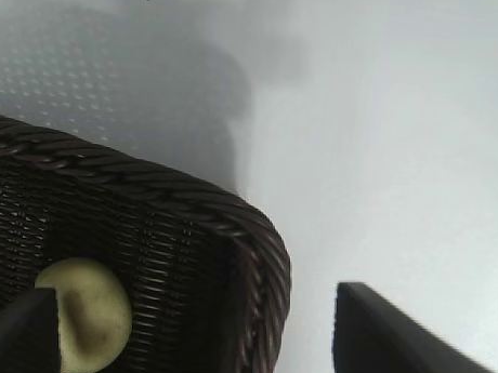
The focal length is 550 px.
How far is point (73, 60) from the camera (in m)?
0.34
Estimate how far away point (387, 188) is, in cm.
30.1
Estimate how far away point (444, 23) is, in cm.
29.1
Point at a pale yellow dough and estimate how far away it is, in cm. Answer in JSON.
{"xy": [93, 306], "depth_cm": 30.3}
